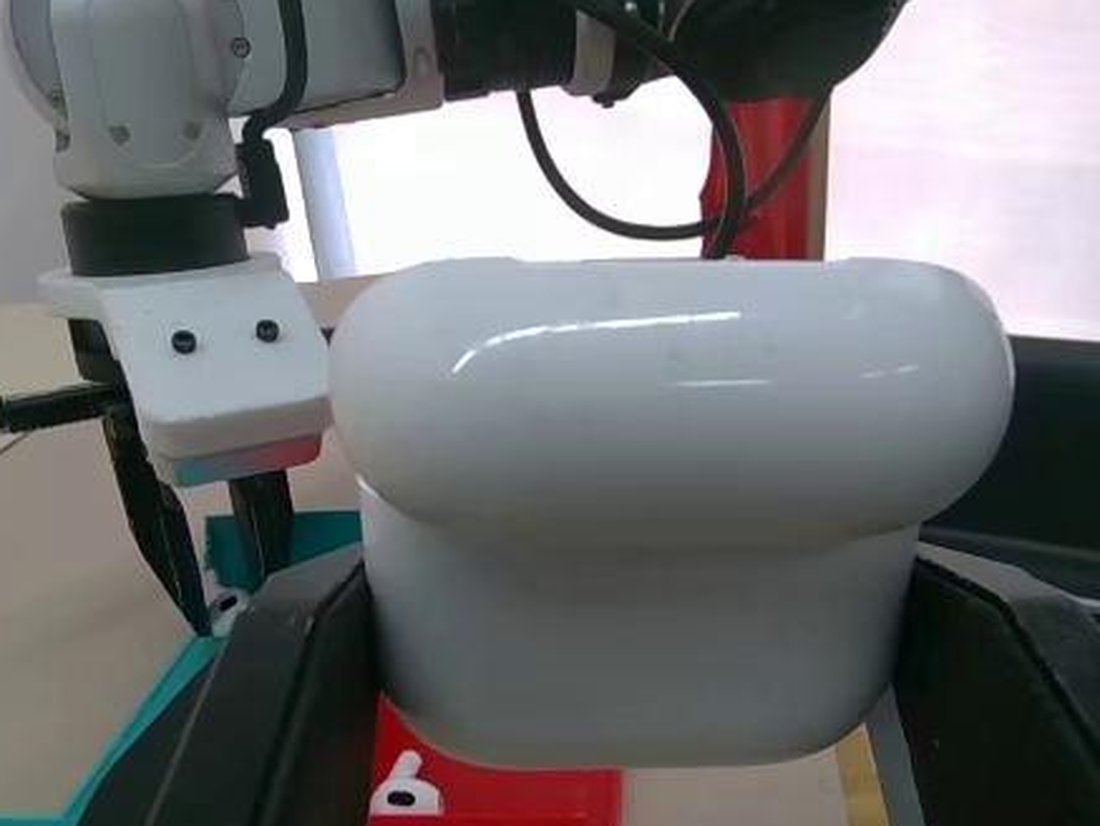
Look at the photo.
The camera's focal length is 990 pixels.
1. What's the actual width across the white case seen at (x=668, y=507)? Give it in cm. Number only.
4.9
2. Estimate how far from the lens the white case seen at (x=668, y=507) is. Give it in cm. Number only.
7.6
